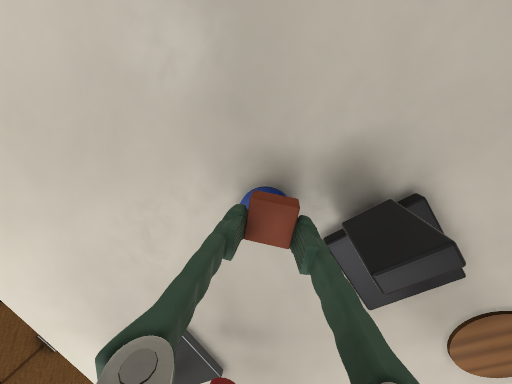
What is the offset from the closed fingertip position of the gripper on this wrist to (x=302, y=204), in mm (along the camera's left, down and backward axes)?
(-38, -18, -38)

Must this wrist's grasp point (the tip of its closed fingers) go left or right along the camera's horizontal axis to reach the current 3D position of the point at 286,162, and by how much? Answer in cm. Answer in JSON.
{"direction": "right", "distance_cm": 1.9}

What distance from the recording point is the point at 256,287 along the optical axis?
0.832ft

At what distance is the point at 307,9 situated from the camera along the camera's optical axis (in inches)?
6.32

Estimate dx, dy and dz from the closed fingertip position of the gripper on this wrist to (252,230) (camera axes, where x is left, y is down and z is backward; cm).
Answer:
(1.4, 0.1, 0.9)

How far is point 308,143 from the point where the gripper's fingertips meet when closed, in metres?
0.09

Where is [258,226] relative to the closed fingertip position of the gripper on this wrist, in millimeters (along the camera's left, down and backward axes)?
(9, -3, 11)

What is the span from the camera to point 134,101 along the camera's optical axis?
20.3cm

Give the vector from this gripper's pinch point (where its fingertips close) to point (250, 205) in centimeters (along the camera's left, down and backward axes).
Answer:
(1.6, -2.0, 1.5)

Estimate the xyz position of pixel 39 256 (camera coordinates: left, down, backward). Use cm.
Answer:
(31.8, 9.5, -29.2)

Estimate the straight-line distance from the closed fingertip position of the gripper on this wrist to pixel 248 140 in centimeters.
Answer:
8.8

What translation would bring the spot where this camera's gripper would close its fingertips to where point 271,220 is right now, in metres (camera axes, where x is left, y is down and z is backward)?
(-0.001, -0.008, 0.014)

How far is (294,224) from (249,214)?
0.04 meters

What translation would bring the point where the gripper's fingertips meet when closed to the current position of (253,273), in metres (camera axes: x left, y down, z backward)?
(0.015, 0.071, -0.074)

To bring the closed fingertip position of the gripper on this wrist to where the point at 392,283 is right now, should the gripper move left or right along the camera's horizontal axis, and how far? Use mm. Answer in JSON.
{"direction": "right", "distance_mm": 74}

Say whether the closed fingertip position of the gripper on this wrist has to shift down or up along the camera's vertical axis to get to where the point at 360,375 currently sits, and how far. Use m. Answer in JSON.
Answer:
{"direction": "down", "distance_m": 0.038}

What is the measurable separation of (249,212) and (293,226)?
0.121 ft

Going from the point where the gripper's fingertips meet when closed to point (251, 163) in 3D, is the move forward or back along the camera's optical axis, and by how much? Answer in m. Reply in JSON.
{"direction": "forward", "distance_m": 0.032}

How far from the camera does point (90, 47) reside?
0.19 meters

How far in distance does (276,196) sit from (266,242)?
39 mm
